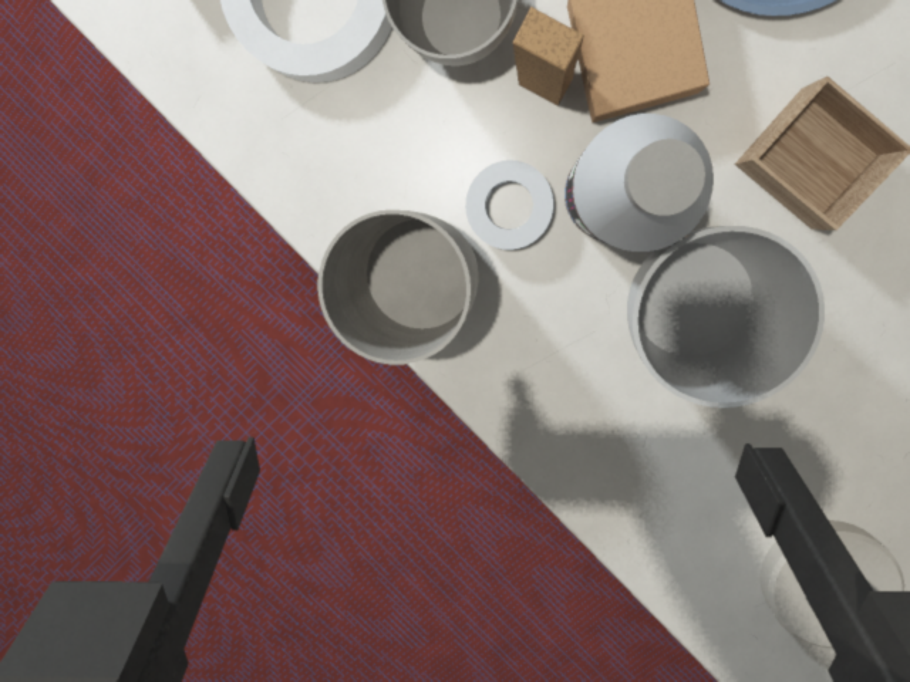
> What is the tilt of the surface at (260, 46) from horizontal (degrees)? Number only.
0
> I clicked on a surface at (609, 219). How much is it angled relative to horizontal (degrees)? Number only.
62
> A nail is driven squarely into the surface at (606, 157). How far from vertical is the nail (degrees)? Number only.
62
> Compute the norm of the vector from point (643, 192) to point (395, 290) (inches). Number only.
9
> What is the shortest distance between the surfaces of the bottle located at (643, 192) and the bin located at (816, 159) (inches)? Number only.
2
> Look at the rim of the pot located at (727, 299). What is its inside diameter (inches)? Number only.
4
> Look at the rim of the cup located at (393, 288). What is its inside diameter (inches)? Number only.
3
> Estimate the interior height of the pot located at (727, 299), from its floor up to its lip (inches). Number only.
3
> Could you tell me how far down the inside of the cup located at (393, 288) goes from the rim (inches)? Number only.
4
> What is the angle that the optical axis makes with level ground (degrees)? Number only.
77
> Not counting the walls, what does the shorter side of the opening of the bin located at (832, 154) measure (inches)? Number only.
2
